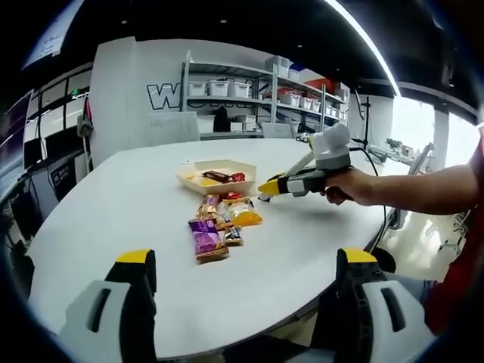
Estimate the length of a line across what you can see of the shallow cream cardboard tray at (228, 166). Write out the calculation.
True size ≈ 20.3 cm
Edges: (177, 177), (255, 177)
Size in the image = 255 − 177 = 78 px
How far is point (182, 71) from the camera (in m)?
2.126
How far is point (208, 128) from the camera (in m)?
2.466
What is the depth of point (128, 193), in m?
0.334
